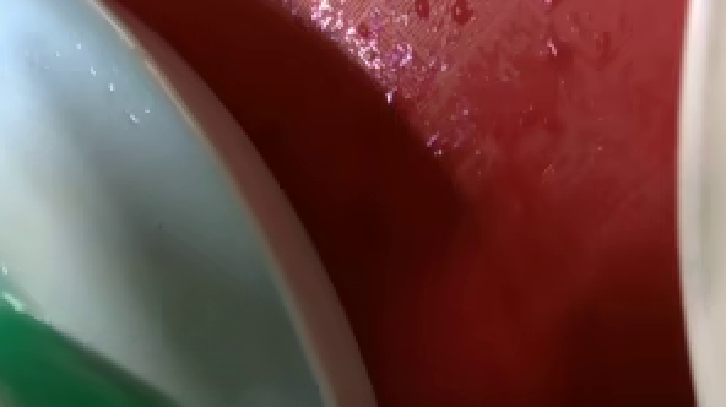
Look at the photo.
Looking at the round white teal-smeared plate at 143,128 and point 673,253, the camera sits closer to point 673,253.
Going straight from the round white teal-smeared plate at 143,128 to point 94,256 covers 0.9 in.
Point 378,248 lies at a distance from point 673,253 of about 1.4 in.
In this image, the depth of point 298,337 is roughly 3.9 in.
